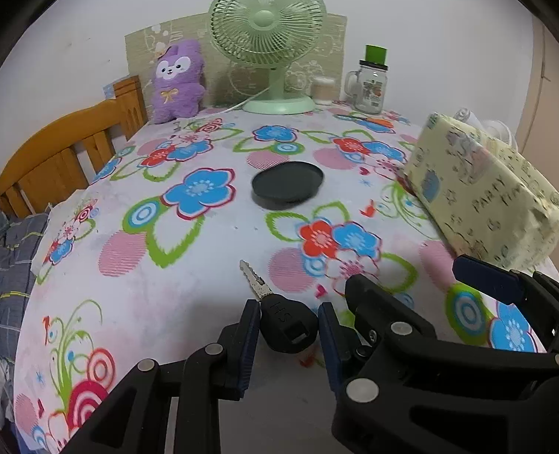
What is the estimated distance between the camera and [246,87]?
1.768ft

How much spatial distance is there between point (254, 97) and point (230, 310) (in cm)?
48.1

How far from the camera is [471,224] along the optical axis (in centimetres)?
13.9

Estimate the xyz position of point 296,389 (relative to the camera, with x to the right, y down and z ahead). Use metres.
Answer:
(0.009, 0.088, 0.101)

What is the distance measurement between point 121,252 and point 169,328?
0.098 meters

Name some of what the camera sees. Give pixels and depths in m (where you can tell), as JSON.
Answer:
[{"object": "floral tablecloth", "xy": [173, 286], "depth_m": 0.149}, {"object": "glass mug jar", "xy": [371, 86]}, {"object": "key", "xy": [284, 323], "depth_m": 0.111}]

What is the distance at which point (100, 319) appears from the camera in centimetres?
12.4

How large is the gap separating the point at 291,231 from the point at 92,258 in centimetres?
19.6

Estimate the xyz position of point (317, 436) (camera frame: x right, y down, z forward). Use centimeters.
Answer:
(1.9, 10.8, 7.9)

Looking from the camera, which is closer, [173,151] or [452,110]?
[173,151]

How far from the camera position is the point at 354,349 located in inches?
2.60

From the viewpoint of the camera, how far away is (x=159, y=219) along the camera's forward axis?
202 millimetres

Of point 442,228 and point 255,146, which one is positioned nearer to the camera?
point 442,228

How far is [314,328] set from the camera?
11.0cm

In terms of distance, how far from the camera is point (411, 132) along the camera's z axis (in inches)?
16.65

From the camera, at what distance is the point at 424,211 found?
0.213 m

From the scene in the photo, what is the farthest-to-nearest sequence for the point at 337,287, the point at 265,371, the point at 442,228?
the point at 442,228, the point at 337,287, the point at 265,371
